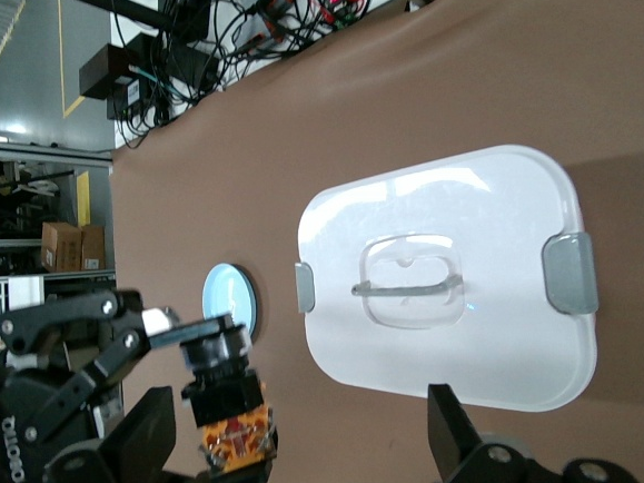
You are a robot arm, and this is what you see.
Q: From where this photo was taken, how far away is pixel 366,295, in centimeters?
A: 47.8
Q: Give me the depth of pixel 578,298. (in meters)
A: 0.335
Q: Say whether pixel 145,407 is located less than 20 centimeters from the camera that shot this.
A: yes
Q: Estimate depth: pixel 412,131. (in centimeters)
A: 61.9
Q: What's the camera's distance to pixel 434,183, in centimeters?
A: 42.7
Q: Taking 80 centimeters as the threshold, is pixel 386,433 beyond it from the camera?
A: no
